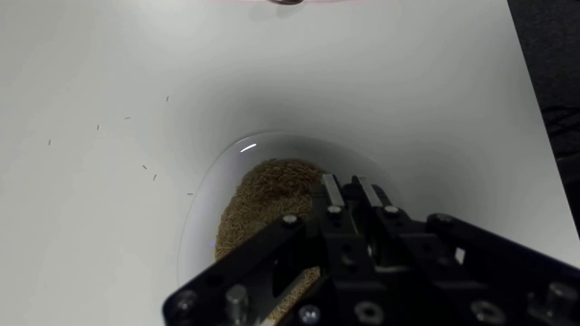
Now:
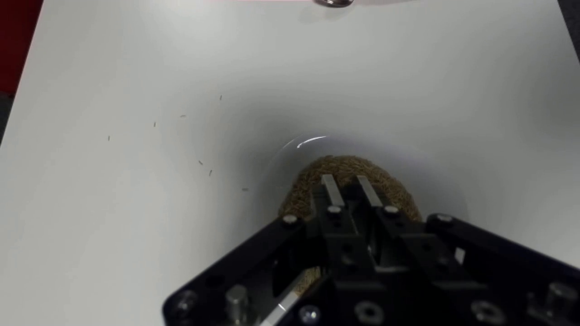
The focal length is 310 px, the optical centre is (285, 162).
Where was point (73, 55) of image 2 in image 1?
[13, 54]
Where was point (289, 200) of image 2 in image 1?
[232, 205]
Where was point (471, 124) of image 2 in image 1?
[416, 125]
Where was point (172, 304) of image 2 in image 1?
on the gripper
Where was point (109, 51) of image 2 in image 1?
[52, 49]
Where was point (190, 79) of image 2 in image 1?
[136, 80]
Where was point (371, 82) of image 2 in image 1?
[319, 82]
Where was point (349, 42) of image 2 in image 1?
[298, 41]
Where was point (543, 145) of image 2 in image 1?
[484, 146]
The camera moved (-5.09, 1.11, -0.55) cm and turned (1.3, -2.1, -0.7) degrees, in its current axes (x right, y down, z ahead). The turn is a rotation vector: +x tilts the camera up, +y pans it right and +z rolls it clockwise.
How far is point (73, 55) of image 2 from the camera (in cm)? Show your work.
Match in image 1: (13, 54)
Lens distortion: small
With the camera's turn undone = (13, 54) rotated by (-1.3, 2.1, 0.7) degrees = (36, 62)
Shift in x = 36 - 73 = -37 px
Pixels from centre = 36 - 285 = -249 px
Depth = (focal length · move right - pixels from centre · move ahead) / shift = (310 · (-5.09) - (-249) · (-0.55)) / (-37) = (-1577.9 - 136.95) / (-37) = -1714.85 / (-37) = 46.3 cm
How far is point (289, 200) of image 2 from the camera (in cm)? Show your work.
Match in image 1: (232, 205)
Lens distortion: small
With the camera's turn undone = (232, 205) rotated by (-1.3, 2.1, 0.7) degrees = (243, 211)
Shift in x = 243 - 289 = -46 px
Pixels from centre = 243 - 285 = -42 px
Depth = (focal length · move right - pixels from centre · move ahead) / shift = (310 · (-5.09) - (-42) · (-0.55)) / (-46) = (-1577.9 - 23.1) / (-46) = -1601 / (-46) = 34.8 cm
